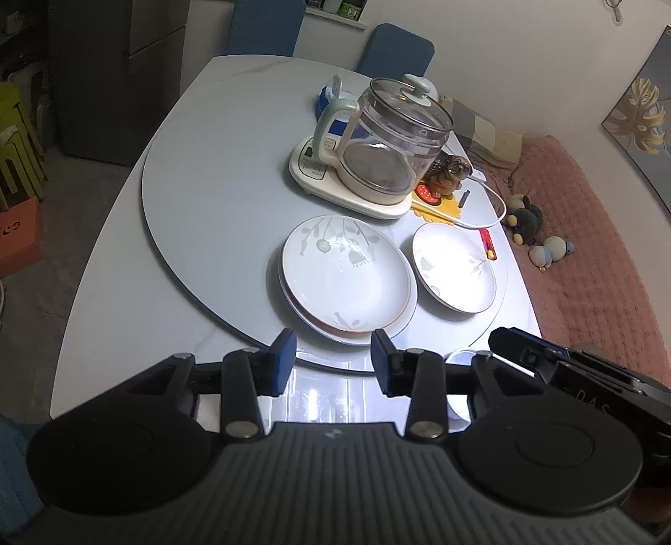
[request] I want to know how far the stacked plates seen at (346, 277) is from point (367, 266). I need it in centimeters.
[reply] It comes to 4.3 cm.
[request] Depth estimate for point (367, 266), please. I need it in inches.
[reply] I'd say 18.5 in.
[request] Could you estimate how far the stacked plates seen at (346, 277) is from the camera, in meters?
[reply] Roughly 0.444 m from the viewpoint.
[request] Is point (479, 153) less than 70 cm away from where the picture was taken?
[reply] no
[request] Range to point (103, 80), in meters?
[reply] 0.943 m.
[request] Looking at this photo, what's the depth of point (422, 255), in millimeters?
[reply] About 543 mm.
